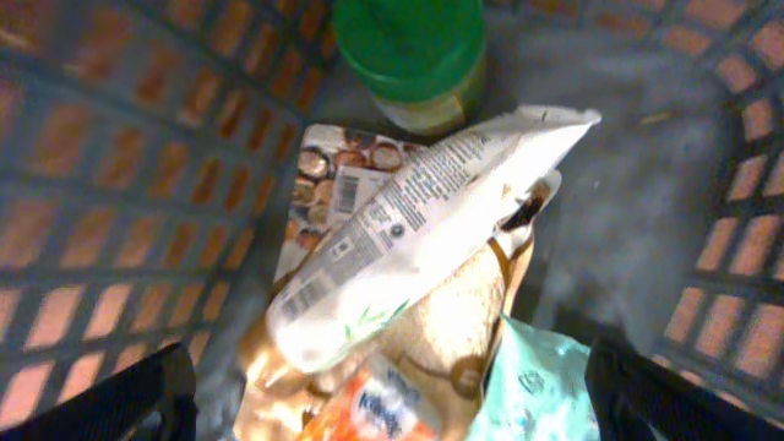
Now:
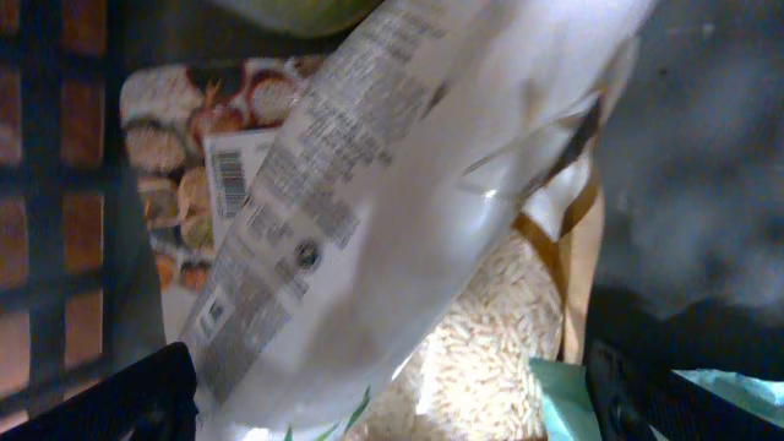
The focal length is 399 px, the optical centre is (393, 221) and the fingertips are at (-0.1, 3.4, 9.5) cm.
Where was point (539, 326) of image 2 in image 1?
[492, 298]
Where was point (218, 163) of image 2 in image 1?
[343, 181]
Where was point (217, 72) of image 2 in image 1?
[360, 136]
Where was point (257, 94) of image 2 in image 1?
[377, 152]
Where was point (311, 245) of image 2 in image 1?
[399, 227]
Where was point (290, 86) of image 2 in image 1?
[398, 154]
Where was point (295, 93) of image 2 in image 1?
[400, 158]
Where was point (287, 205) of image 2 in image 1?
[392, 207]
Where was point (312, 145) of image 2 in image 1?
[411, 184]
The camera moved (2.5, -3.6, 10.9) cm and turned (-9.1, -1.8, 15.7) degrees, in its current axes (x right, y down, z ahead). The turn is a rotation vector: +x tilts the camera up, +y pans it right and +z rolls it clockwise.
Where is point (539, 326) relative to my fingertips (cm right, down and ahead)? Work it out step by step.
Same point in image 1: (492, 298)
Lens distortion: small
Corrected for the turn = (492, 298) rotated by (9.1, 1.8, -15.7) degrees = (513, 204)
Shift in y = 204 − 326 = -122 px
Pixels from centre = 204 − 221 = -17 px
Depth = (focal length × move down − pixels from centre × move ahead) ÷ shift = (399 × (-3.6) − (-17) × 10.9) ÷ (-122) = (-1436.4 − (-185.3)) ÷ (-122) = -1251.1 ÷ (-122) = 10.3 cm
Right of the camera = (x − centre x) × depth ÷ focal length = (539 − 393) × 10.3 ÷ 399 = 3.8 cm
Down from the camera = (y − centre y) × depth ÷ focal length = (326 − 221) × 10.3 ÷ 399 = 2.7 cm
Offset = (right, down, depth) − fingertips = (3.8, 2.7, 10.3) − (-0.1, 3.4, 9.5) = (3.9, -0.7, 0.8) cm
Between the fingers? maybe
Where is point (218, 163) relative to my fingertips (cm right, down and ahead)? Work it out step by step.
Same point in image 1: (343, 181)
Lens distortion: small
Corrected for the turn = (343, 181) rotated by (9.1, 1.8, -15.7) degrees = (337, 130)
Shift in x = 337 − 218 = 119 px
Pixels from centre = 337 − 393 = -56 px
Depth = (focal length × move right − pixels from centre × move ahead) ÷ shift = (399 × 2.5 − (-56) × 10.9) ÷ 119 = (997.5 − (-610.4)) ÷ 119 = 1607.9 ÷ 119 = 13.5 cm
Right of the camera = (x − centre x) × depth ÷ focal length = (218 − 393) × 13.5 ÷ 399 = -5.9 cm
Down from the camera = (y − centre y) × depth ÷ focal length = (163 − 221) × 13.5 ÷ 399 = -2.0 cm
Offset = (right, down, depth) − fingertips = (-5.9, -2.0, 13.5) − (-0.1, 3.4, 9.5) = (-5.8, -5.4, 4.0) cm
Between the fingers? no
